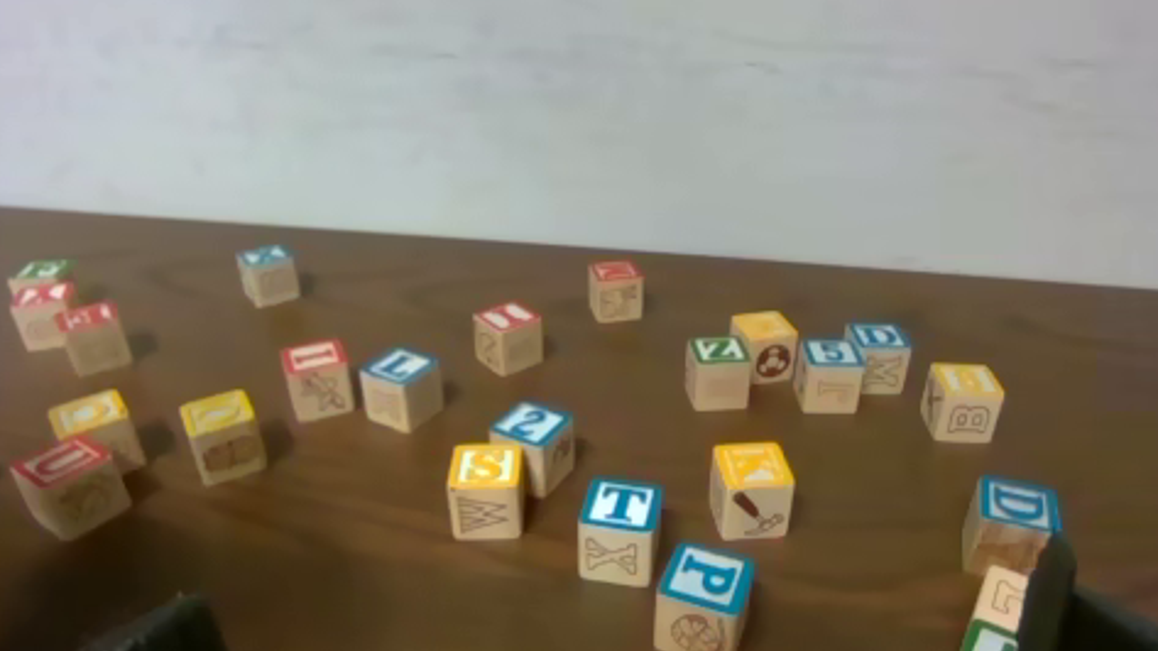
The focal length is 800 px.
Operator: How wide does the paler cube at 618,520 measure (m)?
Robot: Around 0.031 m.
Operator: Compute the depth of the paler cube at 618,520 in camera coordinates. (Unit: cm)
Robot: Around 31.4 cm.
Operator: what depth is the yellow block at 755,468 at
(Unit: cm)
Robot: Around 34.7 cm.
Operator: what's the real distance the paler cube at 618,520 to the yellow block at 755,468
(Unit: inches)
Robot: Around 2.8 in.
